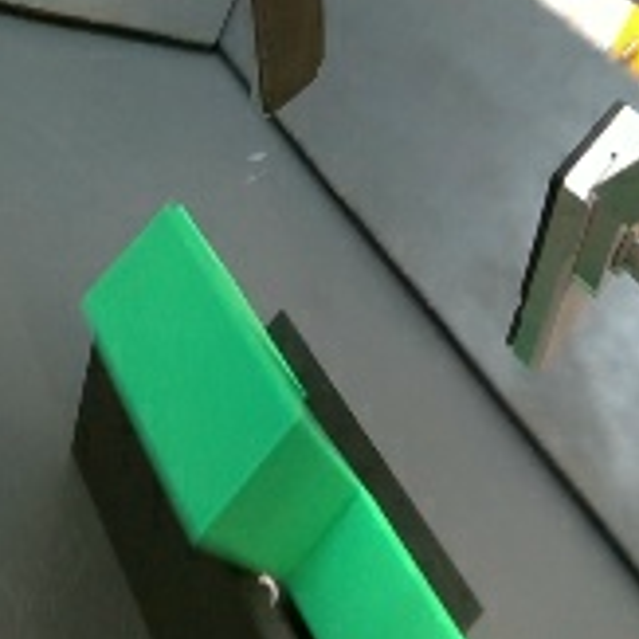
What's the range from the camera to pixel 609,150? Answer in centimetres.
around 9.9 centimetres
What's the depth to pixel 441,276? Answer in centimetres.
around 39.6 centimetres
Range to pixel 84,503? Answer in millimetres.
around 213 millimetres
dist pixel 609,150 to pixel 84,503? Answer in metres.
around 0.185 metres
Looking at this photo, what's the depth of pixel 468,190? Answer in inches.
around 16.3 inches
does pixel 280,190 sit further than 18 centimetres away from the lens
yes
